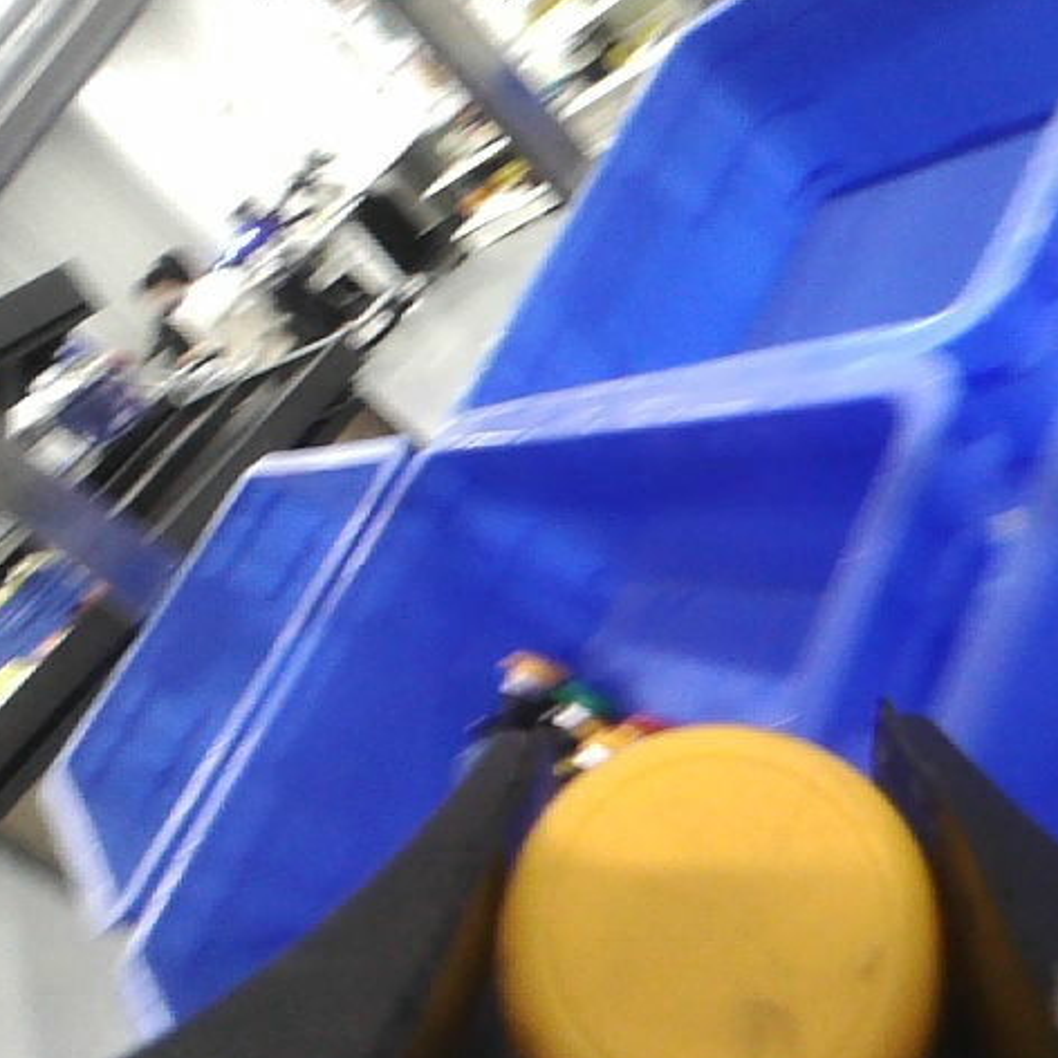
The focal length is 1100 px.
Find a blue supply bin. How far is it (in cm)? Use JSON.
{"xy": [158, 731], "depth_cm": 101.0}
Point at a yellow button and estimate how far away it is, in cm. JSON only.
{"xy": [722, 904], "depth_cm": 9.2}
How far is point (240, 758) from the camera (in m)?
0.60
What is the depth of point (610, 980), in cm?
8.9
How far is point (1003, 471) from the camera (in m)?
0.34
